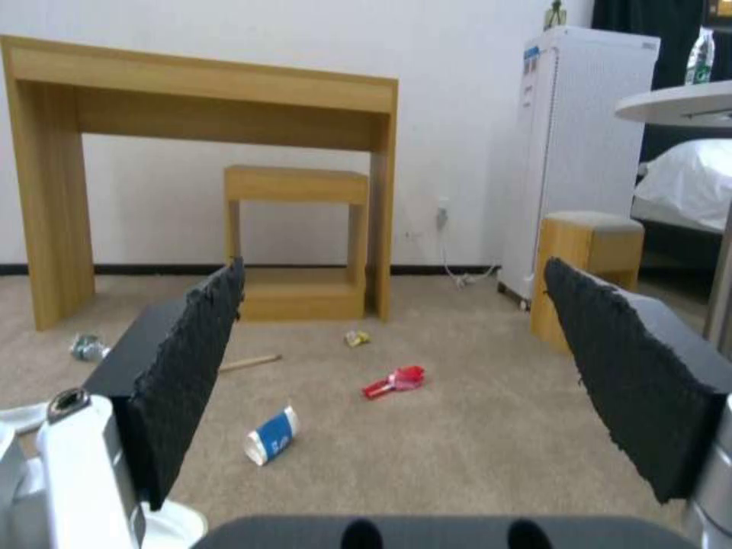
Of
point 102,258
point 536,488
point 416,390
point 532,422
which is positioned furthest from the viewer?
point 102,258

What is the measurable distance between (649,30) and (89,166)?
3485mm

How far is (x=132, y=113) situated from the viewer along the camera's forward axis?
1616 mm

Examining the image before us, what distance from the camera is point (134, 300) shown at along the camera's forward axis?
169.2 centimetres

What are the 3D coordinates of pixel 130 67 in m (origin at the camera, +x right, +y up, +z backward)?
(-0.855, 0.566, -1.304)

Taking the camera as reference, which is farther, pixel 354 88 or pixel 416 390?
pixel 354 88

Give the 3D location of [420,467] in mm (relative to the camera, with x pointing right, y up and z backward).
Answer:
(133, -356, -897)

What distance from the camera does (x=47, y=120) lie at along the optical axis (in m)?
1.386

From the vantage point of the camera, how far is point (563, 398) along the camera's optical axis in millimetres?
1212

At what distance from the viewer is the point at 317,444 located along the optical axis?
94.6 cm

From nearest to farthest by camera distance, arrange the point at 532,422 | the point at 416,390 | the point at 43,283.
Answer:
the point at 532,422 → the point at 416,390 → the point at 43,283

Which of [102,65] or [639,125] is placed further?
[639,125]

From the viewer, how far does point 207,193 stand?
6.668ft

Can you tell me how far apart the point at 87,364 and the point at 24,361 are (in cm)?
20.6

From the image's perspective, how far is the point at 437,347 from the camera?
1475 millimetres

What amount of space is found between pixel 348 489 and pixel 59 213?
1.476 metres

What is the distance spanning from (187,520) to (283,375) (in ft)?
1.769

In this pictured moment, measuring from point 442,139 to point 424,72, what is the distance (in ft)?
1.038

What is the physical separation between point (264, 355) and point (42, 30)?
1.702 metres

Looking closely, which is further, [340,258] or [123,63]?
[340,258]

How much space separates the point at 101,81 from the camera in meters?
1.287

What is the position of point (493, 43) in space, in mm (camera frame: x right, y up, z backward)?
(775, 1067, -2207)

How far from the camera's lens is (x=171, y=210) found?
6.587 ft
